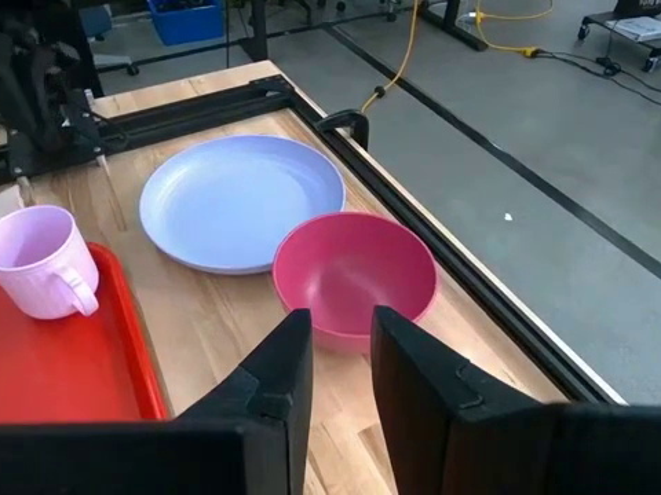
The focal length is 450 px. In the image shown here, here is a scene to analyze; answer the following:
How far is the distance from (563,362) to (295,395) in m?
0.428

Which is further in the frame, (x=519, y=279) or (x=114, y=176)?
(x=519, y=279)

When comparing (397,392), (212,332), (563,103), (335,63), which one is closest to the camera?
(397,392)

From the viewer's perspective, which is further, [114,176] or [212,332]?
[114,176]

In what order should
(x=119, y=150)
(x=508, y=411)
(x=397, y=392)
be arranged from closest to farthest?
(x=508, y=411) → (x=397, y=392) → (x=119, y=150)

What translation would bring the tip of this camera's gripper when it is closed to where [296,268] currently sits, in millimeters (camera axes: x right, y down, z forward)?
(-37, 2, 338)

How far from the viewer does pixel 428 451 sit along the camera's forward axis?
0.069 meters

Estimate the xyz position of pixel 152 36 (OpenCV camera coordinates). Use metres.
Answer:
(-1.282, -1.519, 3.104)

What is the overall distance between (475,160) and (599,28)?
2092 millimetres

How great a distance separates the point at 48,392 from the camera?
1.265 feet

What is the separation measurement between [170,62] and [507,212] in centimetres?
228.4

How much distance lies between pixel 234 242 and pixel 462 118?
2.253 m

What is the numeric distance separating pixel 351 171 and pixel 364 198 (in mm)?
60

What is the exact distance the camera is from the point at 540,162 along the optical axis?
7.338 feet

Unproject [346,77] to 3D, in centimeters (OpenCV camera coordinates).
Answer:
(9.5, -107.2, 283.2)

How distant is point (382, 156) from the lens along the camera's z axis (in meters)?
2.240

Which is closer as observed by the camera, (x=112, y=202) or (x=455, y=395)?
(x=455, y=395)

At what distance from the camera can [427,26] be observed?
11.237 ft

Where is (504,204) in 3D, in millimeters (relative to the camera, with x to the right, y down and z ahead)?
(753, -189, 2003)

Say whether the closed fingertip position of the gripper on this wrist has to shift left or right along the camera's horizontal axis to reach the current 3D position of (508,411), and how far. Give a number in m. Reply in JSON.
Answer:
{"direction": "right", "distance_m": 0.021}

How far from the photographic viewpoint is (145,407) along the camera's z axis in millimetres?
373

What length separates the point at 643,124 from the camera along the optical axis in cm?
250.9

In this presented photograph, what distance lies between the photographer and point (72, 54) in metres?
0.434

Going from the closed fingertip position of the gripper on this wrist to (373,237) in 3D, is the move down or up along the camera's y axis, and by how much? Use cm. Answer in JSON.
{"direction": "up", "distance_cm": 3.0}

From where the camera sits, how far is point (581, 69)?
296.9 centimetres

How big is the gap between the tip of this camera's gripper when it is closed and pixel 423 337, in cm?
2.7

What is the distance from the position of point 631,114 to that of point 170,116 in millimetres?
2741
